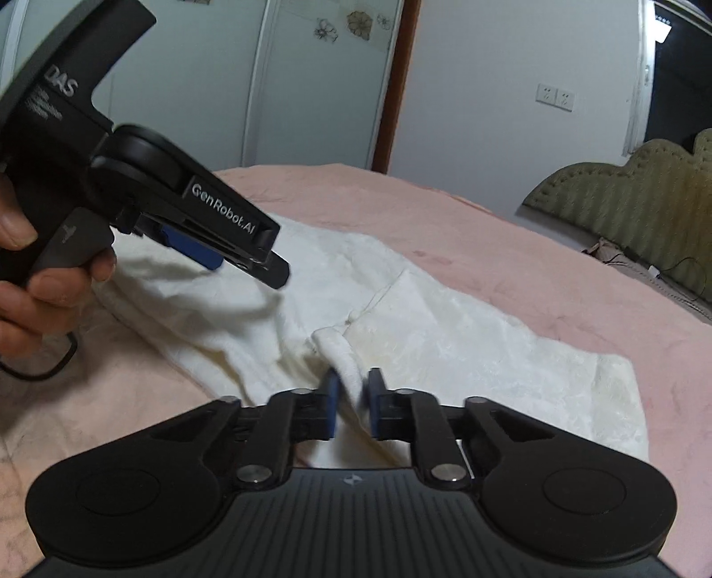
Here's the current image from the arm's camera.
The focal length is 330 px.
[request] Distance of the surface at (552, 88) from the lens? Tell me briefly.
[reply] The depth at the surface at (552, 88) is 102.9 centimetres.
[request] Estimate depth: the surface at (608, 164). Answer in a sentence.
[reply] Measured from the camera, the surface at (608, 164) is 98.6 centimetres away.
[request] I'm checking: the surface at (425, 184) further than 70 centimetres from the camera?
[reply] yes
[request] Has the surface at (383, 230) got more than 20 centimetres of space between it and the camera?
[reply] yes
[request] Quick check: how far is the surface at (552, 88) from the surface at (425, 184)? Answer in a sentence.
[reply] In the real scene, the surface at (552, 88) and the surface at (425, 184) are separated by 79.4 centimetres, point to point.
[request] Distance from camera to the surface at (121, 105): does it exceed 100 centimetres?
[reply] no
